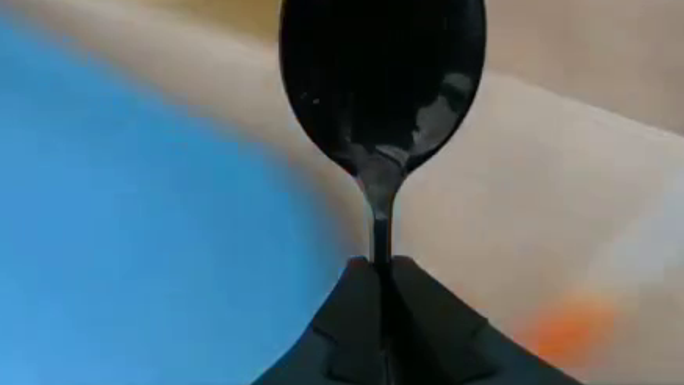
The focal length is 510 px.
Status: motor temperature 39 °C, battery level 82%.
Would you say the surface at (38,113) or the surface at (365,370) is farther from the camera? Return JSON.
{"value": "surface at (38,113)"}
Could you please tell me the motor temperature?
39 °C
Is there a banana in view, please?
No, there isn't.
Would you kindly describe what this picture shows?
A dark gripper holds a shiny black spoon in front of a blurry background with a large blue area, beige surfaces and an orange patch.
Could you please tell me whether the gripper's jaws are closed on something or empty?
The jaws are closed on the thin handle of an object.
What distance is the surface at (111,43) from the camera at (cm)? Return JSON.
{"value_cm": 29.5}
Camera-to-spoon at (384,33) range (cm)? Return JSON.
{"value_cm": 9.5}
